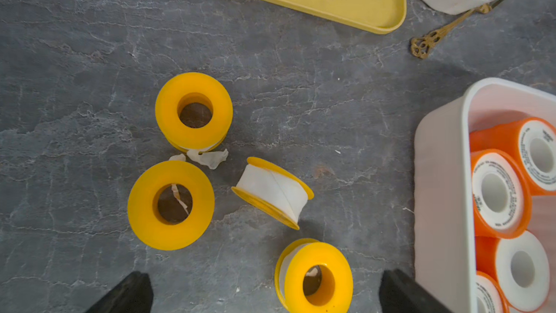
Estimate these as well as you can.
Which of the orange sealing tape spool near (x=500, y=187) or the yellow-flanged spool near (x=320, y=309) would a wiper moving downward from the image's top border reach sooner?
=> The orange sealing tape spool
Printed on a clear overhead transparency and flipped over, which side of the yellow-flanged spool near (x=320, y=309) would the orange sealing tape spool near (x=500, y=187) show up on, left or right?
=> Left
If the frame were rotated by one half-turn, where would the orange sealing tape spool near (x=500, y=187) sit relative to the yellow-flanged spool near (x=320, y=309), left or right?
=> Left
